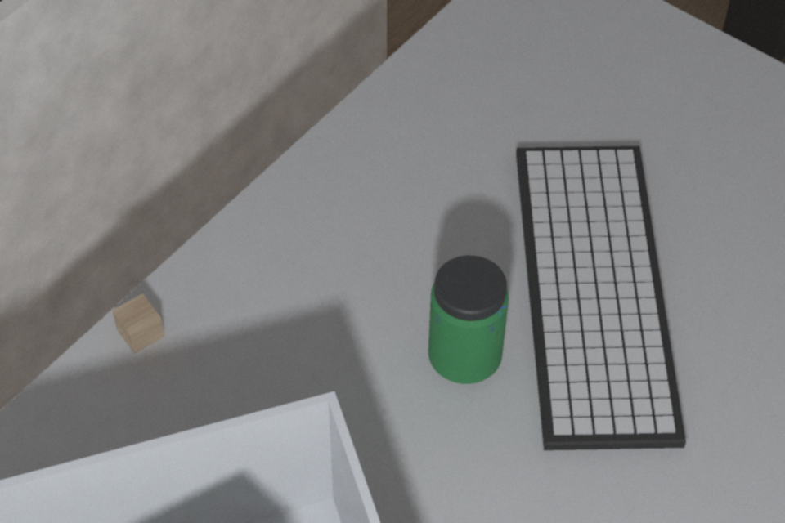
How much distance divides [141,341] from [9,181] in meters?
0.295

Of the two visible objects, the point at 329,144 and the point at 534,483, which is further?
the point at 329,144

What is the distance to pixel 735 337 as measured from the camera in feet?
5.017

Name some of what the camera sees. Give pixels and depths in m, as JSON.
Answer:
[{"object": "keyboard", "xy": [596, 301], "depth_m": 1.533}, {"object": "jar", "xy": [468, 319], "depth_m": 1.408}]

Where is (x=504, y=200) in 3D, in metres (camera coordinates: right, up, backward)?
(0.116, 0.063, -1.629)

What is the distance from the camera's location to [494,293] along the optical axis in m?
1.411

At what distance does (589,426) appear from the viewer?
144.9 cm

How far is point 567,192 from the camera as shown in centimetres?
161.8

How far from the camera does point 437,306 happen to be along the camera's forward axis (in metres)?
1.424

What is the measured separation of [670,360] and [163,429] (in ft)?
1.580

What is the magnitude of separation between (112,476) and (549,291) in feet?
1.591

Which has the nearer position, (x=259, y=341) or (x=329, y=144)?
(x=259, y=341)

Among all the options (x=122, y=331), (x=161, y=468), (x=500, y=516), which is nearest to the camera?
(x=161, y=468)

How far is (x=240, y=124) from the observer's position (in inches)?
79.62

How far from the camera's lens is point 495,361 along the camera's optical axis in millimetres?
1481

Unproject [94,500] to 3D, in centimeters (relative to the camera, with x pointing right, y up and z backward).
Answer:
(-24.4, -19.6, -129.3)

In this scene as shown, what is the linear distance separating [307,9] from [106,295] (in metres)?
0.441

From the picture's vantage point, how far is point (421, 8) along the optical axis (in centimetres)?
291.4
